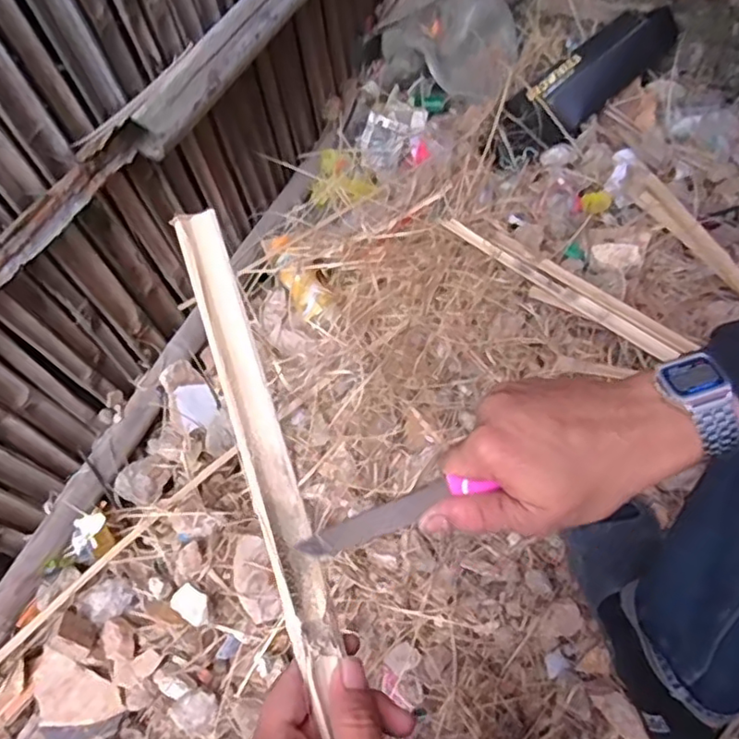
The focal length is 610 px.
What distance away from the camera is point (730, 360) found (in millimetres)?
315

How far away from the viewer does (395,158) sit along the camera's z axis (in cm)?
115.3

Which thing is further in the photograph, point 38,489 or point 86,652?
point 38,489

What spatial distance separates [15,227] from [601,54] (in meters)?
0.962

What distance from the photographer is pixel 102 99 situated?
746 millimetres

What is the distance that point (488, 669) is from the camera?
742 mm

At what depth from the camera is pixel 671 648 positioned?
607 millimetres

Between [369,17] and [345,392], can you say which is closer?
[345,392]

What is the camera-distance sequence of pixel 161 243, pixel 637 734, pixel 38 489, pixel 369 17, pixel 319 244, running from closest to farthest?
pixel 637 734 → pixel 38 489 → pixel 161 243 → pixel 319 244 → pixel 369 17

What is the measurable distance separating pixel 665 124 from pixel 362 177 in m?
0.543

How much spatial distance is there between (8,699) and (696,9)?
1468 millimetres

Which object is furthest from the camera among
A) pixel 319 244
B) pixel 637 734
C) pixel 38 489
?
pixel 319 244

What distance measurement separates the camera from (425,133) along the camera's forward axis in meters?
1.113

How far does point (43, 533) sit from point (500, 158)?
899mm

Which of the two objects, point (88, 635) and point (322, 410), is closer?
point (88, 635)

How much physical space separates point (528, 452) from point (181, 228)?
23.7cm

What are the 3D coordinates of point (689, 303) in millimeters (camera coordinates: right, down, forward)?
(488, -99, 932)

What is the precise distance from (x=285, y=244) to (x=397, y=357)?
0.896 feet

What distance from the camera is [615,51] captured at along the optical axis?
107.6 centimetres

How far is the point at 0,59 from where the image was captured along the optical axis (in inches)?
24.69

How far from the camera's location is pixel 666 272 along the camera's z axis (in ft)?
3.166

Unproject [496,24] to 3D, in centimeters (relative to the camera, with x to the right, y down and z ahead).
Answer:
(23.8, -64.1, 118.8)

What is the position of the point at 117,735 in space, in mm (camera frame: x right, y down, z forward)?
(-299, 435, 697)
